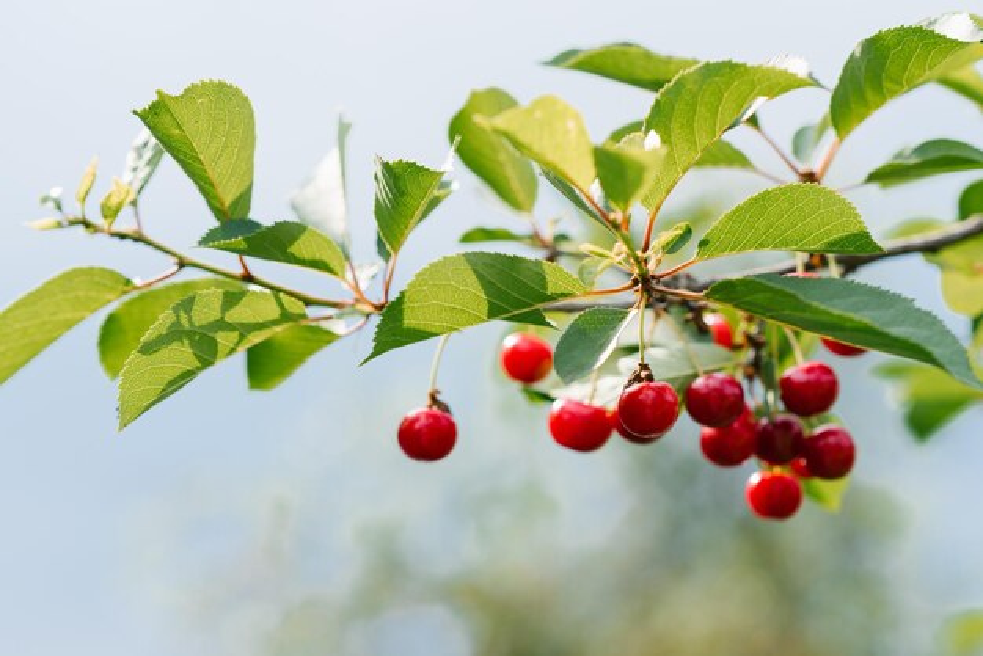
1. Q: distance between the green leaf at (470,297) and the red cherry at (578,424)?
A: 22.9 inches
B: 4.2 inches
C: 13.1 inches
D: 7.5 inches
B
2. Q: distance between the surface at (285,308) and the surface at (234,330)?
0.7 inches.
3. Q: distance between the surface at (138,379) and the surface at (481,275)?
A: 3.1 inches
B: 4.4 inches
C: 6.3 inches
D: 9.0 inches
B
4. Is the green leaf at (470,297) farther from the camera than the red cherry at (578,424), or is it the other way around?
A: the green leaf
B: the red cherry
B
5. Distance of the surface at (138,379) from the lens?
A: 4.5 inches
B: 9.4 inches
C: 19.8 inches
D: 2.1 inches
C
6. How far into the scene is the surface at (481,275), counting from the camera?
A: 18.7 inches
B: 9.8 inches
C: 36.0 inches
A
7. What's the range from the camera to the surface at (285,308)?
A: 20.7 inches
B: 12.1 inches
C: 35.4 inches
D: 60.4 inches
A
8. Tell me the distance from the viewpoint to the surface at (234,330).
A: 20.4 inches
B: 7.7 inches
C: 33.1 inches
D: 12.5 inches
A
